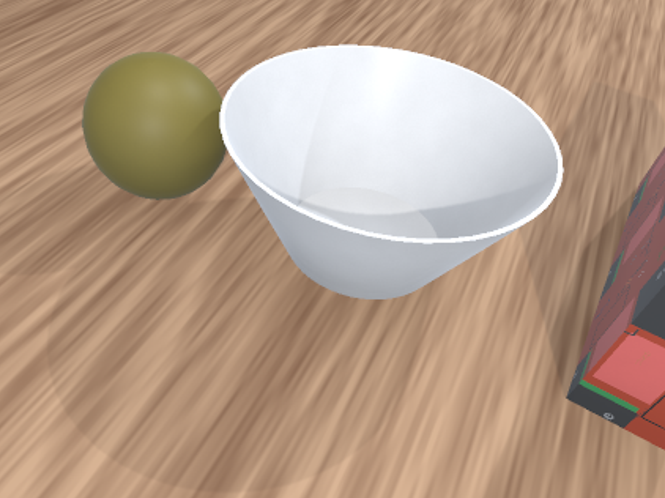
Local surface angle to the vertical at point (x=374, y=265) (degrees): 25 deg
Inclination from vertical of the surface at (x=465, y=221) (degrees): 25 deg
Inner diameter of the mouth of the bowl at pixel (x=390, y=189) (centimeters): 13.3cm
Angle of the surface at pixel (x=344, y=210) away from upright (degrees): 90 deg
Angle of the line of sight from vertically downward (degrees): 46 deg
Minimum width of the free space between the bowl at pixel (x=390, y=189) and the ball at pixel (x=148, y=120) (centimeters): 1.4cm
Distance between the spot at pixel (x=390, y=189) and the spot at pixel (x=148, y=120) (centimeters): 12.9cm
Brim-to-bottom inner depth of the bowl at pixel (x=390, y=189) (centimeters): 6.2cm
